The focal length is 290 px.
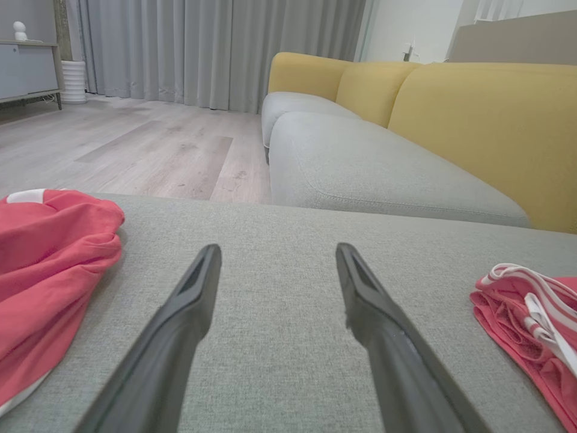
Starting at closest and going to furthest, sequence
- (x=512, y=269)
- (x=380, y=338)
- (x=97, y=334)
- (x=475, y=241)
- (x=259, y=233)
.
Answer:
(x=380, y=338) → (x=97, y=334) → (x=512, y=269) → (x=259, y=233) → (x=475, y=241)

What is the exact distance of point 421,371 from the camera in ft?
0.201

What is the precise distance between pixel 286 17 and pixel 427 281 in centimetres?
362.6

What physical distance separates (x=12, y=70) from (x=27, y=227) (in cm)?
246.7

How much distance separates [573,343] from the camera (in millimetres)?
197

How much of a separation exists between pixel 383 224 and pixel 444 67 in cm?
120.1

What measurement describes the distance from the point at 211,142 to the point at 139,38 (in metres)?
1.993

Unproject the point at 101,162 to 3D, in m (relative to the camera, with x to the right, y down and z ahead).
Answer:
(-0.950, -0.274, 1.452)

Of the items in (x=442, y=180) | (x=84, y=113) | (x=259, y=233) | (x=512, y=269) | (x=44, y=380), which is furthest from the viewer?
(x=84, y=113)

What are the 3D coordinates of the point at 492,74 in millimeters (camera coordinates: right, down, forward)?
(655, -457, 967)

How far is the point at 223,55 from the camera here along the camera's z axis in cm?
324.3

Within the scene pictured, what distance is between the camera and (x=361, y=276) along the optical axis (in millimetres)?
90

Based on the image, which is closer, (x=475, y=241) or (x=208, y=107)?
(x=475, y=241)

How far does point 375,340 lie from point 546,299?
23.1 centimetres

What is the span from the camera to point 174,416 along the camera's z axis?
61mm

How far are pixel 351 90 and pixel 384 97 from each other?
0.664 meters

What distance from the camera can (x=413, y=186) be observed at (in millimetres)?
671

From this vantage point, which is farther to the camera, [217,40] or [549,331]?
[217,40]

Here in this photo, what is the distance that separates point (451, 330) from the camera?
0.233 m

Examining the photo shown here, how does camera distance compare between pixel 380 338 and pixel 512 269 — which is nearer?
pixel 380 338

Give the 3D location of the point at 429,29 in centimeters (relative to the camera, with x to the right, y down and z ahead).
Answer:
(88.8, -117.9, 190.3)

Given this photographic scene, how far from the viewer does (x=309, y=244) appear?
32.3 cm

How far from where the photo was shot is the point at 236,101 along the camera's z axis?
11.438ft
